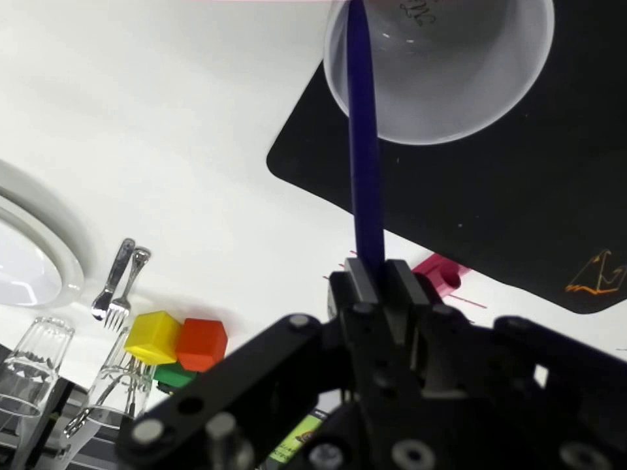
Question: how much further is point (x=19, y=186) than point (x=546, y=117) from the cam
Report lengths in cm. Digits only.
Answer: 10.8

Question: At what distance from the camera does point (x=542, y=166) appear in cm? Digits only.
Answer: 33.9

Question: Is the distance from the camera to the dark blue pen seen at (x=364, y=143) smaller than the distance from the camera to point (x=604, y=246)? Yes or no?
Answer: Yes.

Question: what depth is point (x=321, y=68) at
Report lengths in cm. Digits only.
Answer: 30.0

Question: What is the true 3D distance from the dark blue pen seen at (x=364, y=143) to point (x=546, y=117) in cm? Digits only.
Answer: 19.5

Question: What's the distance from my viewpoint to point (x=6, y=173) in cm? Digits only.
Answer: 40.5

